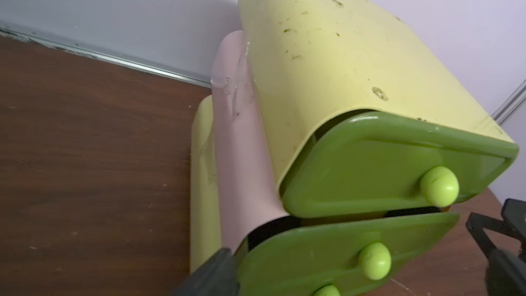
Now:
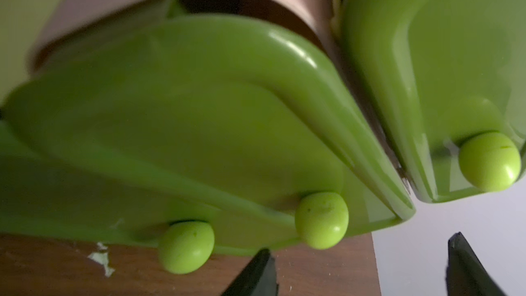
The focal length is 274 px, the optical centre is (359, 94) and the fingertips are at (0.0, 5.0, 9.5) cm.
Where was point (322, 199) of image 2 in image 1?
[365, 252]
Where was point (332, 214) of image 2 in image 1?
[374, 257]
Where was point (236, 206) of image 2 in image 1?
[330, 275]
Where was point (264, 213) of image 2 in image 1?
[348, 271]
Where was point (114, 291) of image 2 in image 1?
out of view
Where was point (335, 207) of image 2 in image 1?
[374, 253]
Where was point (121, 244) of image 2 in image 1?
out of view
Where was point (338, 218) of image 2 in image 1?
[378, 257]
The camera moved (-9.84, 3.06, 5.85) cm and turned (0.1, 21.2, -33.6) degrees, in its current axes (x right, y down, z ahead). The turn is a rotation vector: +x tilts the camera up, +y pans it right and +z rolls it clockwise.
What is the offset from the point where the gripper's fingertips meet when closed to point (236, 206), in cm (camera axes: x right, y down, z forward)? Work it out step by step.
Match in image 1: (330, 275)
Lens distortion: small, but non-square pixels can throw off triangulation
Estimated depth ≈ 12.0 cm
Right of the camera ≈ -5.4 cm
Down from the camera ≈ 4.5 cm
Offset = (right, down, depth) - fingertips = (-5.4, 4.5, 12.0) - (0.0, 5.0, 9.5) = (-5.4, -0.5, 2.5) cm
Would closing now pinch that exact spot? no
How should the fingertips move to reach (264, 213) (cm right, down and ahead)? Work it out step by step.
Match in image 1: (348, 271)
Lens distortion: small, but non-square pixels can throw off triangulation
Estimated depth ≈ 12.8 cm
Right of the camera ≈ -4.4 cm
Down from the camera ≈ 5.2 cm
Offset = (right, down, depth) - fingertips = (-4.4, 5.2, 12.8) - (0.0, 5.0, 9.5) = (-4.4, 0.2, 3.3) cm
Would closing now pinch that exact spot? no
